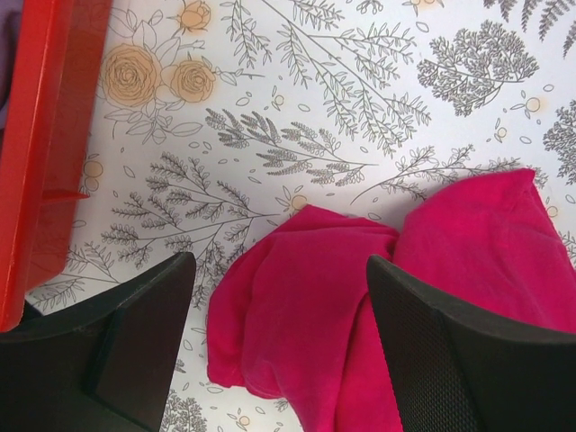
How much does the wrist need to advance for the fingertips to be even with the red plastic tray near (63, 33)?
(a) 8.0 centimetres (b) 4.2 centimetres
(a) 8.0 centimetres
left/right distance from the fingertips to the fabric near (292, 324)
Right: 0.8 centimetres.
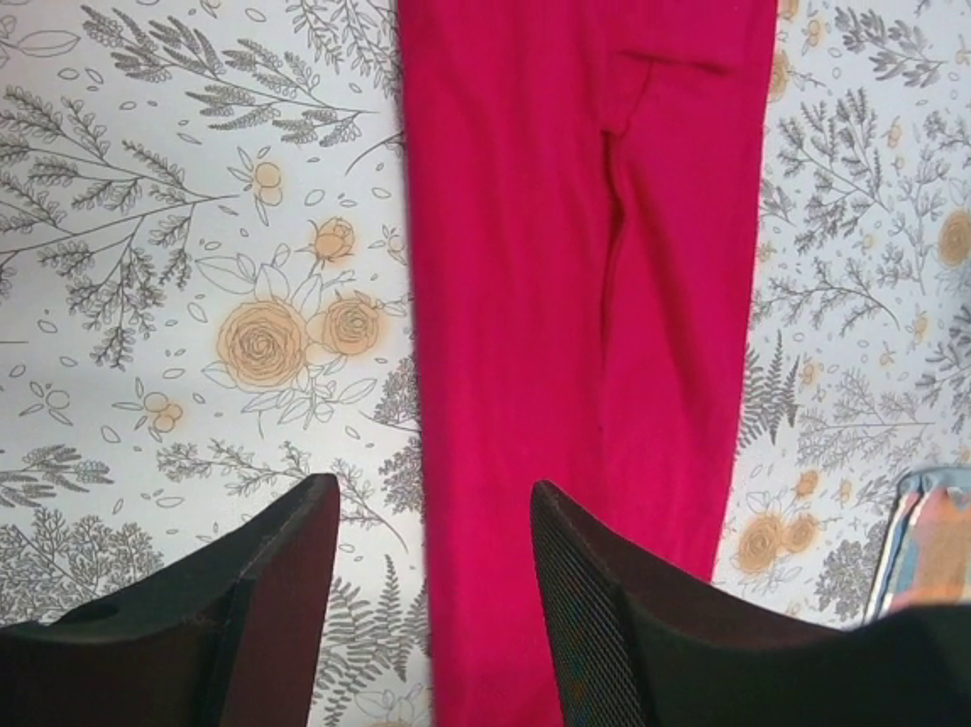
How much does the wrist need to advance for the fingertips to be even with the crimson cloth near (586, 134)?
(a) 49.5 centimetres (b) 23.4 centimetres
(b) 23.4 centimetres
left/right distance from the fingertips to the crimson cloth near (586, 134)
(a) right: 7.5 centimetres (b) left: 7.5 centimetres
(a) right: 7.5 centimetres
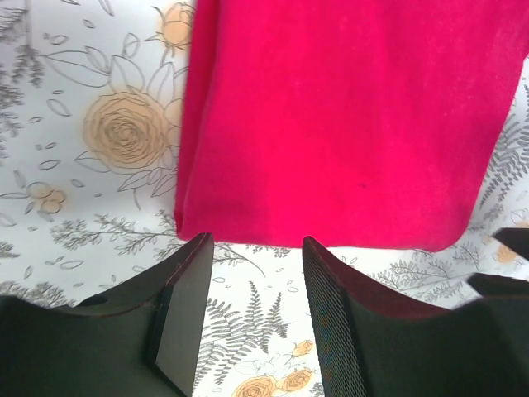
How much does the wrist need to advance for the fingertips to be even with the crimson cloth near (342, 123)?
(a) 4.4 centimetres (b) 7.0 centimetres
(b) 7.0 centimetres
left/right distance from the fingertips to the crimson cloth near (342, 123)
(a) right: 4.9 centimetres (b) left: 4.9 centimetres
(a) right: 4.9 centimetres
